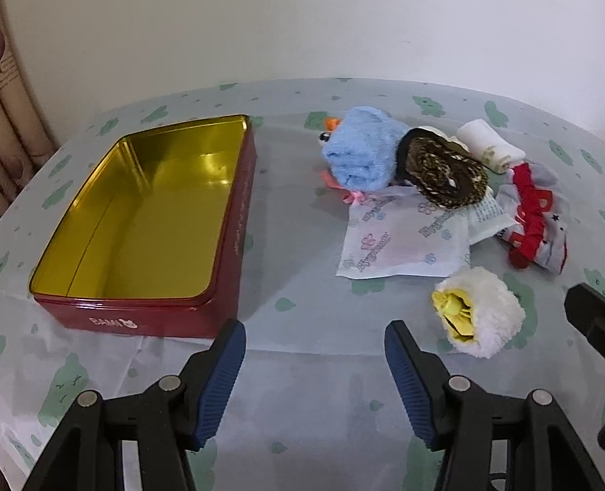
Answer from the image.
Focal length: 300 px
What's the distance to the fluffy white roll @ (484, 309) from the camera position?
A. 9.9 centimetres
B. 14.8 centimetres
B.
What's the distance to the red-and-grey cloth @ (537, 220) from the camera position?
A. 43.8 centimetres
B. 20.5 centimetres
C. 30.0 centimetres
B.
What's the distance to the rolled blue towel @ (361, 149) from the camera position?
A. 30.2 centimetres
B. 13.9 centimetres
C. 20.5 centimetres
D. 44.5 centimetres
C.
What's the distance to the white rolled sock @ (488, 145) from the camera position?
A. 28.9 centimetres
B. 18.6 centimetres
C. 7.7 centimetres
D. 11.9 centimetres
A.
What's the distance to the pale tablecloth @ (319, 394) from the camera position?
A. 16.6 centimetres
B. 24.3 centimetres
A.
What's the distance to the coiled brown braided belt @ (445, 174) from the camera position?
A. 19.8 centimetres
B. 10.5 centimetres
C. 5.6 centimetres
A.
